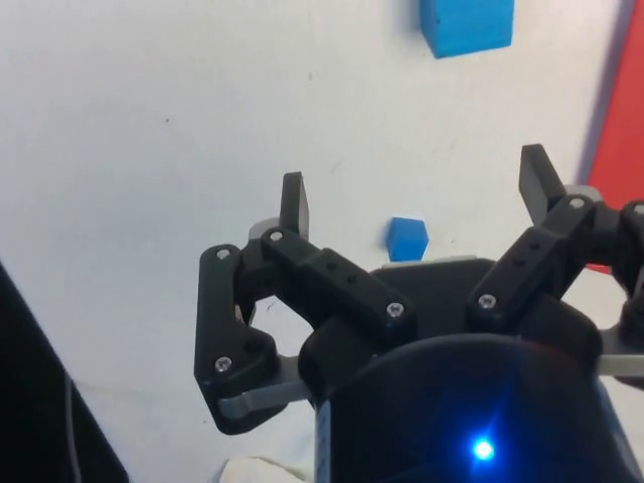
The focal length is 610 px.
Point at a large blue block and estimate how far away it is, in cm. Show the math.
Pixel: (457, 27)
Opposite edges: (422, 29), (512, 29)
Size in pixels = 512 - 422 = 90 px
Actual size ~ 6.1 cm
Distance from the camera = focal length * actual size / size in pixels = 610 * 6.1 / 90 = 41.3 cm
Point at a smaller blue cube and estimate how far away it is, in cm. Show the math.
Pixel: (408, 238)
Opposite edges: (386, 239), (428, 239)
Size in pixels = 428 - 386 = 42 px
Actual size ~ 3.9 cm
Distance from the camera = focal length * actual size / size in pixels = 610 * 3.9 / 42 = 56.6 cm
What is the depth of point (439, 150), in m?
0.510
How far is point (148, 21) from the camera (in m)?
0.424
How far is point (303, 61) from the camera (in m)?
0.451
